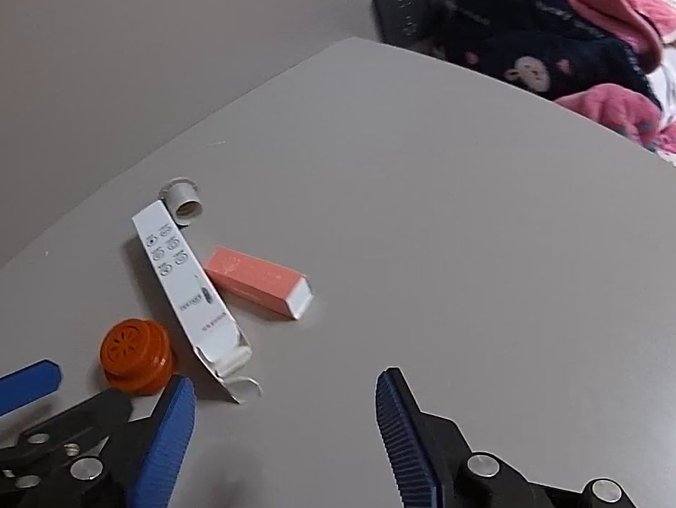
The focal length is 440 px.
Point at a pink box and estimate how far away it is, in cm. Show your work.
Pixel: (276, 287)
Edges: (250, 301), (267, 261)
Size in the image = sqrt((267 - 250)^2 + (301 - 261)^2) = 43 px
Physical size: about 2.4 cm
Depth = focal length * physical size / size in the image = 440 * 2.4 / 43 = 24.6 cm
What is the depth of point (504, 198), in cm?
24.8
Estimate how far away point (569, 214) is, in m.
0.224
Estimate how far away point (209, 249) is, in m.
0.303
